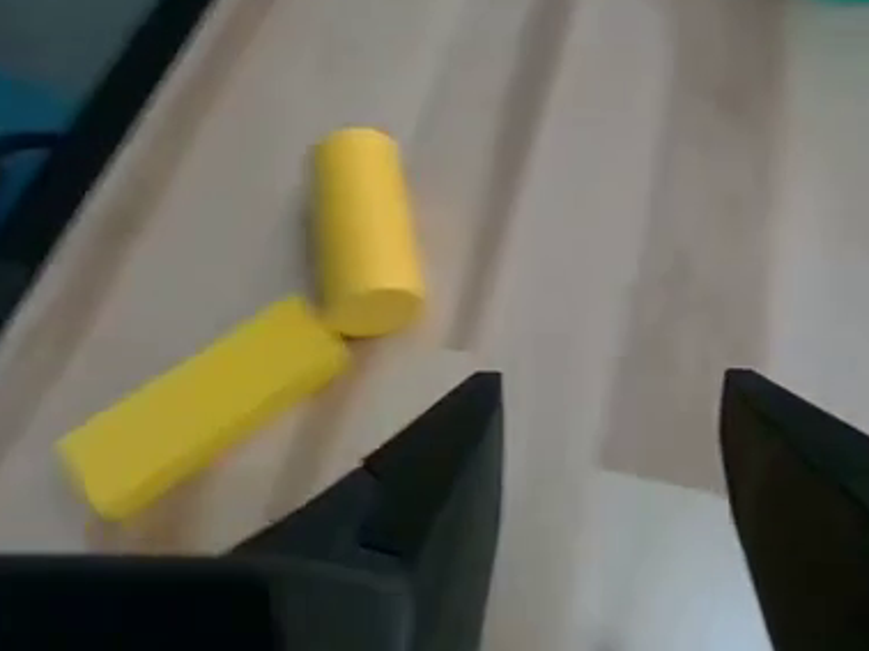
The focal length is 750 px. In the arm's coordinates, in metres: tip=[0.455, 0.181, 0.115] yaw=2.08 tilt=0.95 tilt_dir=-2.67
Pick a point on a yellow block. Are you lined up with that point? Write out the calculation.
Yellow block: pixel (166, 431)
Where the gripper would land if it went straight down: (556, 572)
Error right in the picture: about -0.104 m
Error up in the picture: about 0.031 m
Picture right, in the arm's axes = (cos(yaw), sin(yaw)) = (cos(2.08), sin(2.08)) = (-0.487, 0.873)
Picture up, in the arm's axes = (-sin(yaw), cos(yaw)) = (-0.873, -0.487)
Move = error right * picture right + error up * picture up = -0.104 * (-0.487, 0.873) + 0.031 * (-0.873, -0.487) = (0.024, -0.106) m
New position = tip + move = (0.455, 0.181) + (0.024, -0.106) = (0.479, 0.075) m
Length of the move = sqrt(0.024^2 + (-0.106)^2) = 0.109 m
Lined up (within 0.02 m)? 0.109 >= 0.02, so no
